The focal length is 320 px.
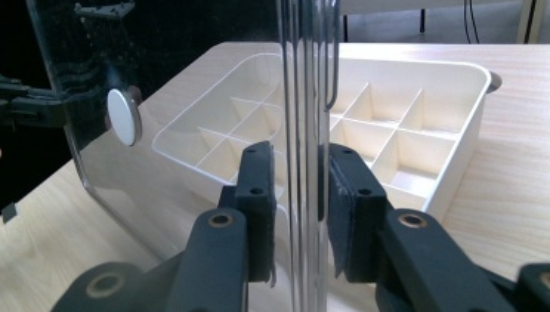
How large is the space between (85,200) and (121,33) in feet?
1.12

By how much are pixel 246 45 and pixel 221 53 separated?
0.093 ft

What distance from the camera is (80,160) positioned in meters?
0.33

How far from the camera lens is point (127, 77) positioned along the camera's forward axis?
0.737 ft

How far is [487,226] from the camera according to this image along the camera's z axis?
0.25 meters

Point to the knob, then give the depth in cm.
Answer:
(123,117), 24.1 cm

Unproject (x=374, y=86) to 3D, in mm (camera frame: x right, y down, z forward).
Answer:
(108, -76, 349)

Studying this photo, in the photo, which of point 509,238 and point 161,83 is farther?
point 509,238

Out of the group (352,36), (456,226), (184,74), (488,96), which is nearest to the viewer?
(184,74)

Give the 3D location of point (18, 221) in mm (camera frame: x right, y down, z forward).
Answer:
(-396, 100, 486)

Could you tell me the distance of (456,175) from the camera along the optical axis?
25.4cm

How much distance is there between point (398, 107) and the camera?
0.35 metres

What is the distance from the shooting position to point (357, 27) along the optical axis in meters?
1.97

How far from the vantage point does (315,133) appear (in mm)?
82

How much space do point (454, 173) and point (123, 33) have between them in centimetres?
26.0

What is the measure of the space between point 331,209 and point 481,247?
0.21 m

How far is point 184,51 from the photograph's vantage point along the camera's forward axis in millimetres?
180

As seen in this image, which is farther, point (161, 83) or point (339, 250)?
point (161, 83)

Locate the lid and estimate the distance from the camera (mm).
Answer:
(178,45), 181 mm
